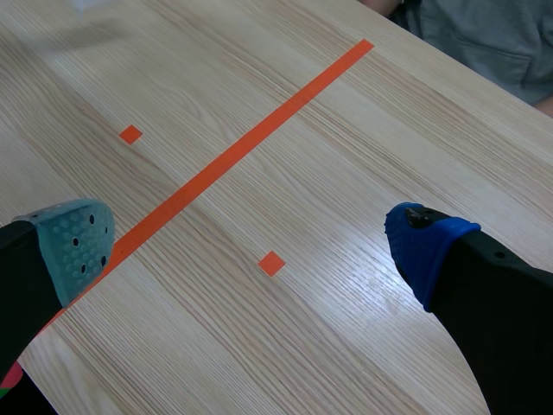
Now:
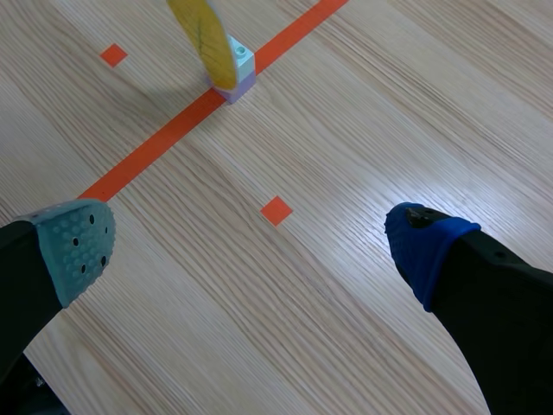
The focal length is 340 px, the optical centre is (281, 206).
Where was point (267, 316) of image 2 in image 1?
[267, 356]
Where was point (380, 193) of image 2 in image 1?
[357, 245]
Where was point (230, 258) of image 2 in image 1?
[233, 306]
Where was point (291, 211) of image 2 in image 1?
[284, 263]
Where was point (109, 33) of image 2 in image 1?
[127, 116]
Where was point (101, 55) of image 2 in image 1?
[120, 135]
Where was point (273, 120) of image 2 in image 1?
[266, 187]
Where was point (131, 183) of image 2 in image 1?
[146, 243]
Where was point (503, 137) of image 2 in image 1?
[454, 196]
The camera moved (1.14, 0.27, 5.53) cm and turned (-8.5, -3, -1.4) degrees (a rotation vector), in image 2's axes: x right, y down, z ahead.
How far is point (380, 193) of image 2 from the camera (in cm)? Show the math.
Same point in image 1: (357, 245)
Lens distortion: small
Without the rotation = (357, 245) rotated by (8.5, 3, 1.4) degrees = (375, 197)
Shift in x = 375 - 380 = -5 px, too small to triangulate
Depth ≈ 29.1 cm
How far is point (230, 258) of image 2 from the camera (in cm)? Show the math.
Same point in image 1: (233, 306)
Lens distortion: small
Without the rotation = (233, 306) rotated by (8.5, 3, 1.4) degrees = (251, 252)
Shift in x = 251 - 230 = 21 px
Pixels from centre = 251 - 281 = -30 px
Depth = (focal length × move right - pixels from centre × move ahead) / shift = (340 × 1.14 - (-30) × 5.53) / 21 = (387.6 - (-165.9)) / 21 = 553.5 / 21 = 26.4 cm
